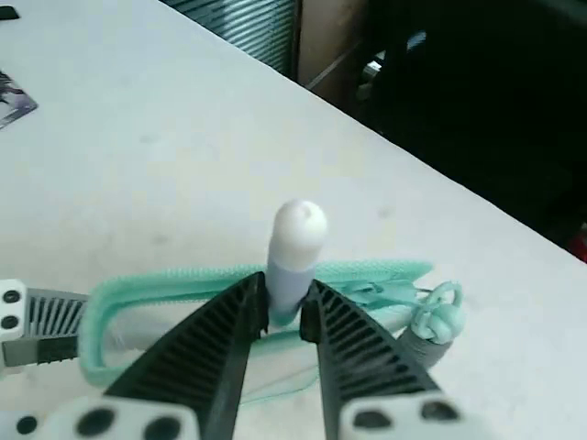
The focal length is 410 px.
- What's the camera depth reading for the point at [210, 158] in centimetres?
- 43.0 cm
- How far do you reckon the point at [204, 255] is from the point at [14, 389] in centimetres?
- 16.2 cm
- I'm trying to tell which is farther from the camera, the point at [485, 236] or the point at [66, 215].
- the point at [485, 236]
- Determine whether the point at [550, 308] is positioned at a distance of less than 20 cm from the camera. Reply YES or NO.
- NO
